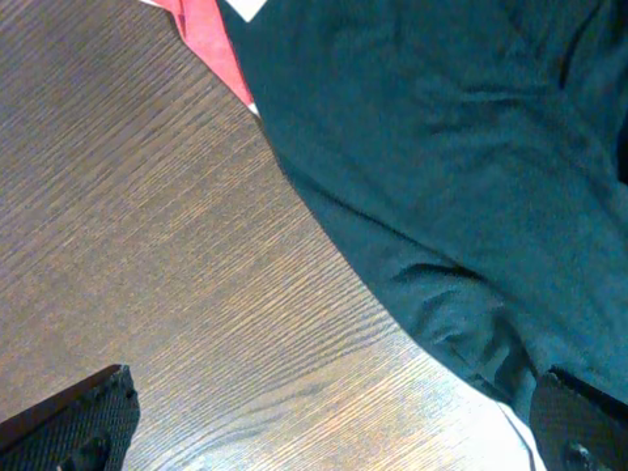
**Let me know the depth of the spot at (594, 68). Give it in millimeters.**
Depth: 231 millimeters.

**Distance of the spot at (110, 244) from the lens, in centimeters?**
That's 25.8 centimeters.

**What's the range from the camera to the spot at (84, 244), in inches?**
About 10.2 inches from the camera.

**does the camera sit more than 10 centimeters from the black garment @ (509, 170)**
yes

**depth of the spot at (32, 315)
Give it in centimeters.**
Around 26.8 centimeters.

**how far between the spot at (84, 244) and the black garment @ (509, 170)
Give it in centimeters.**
Roughly 25.5 centimeters in a straight line.

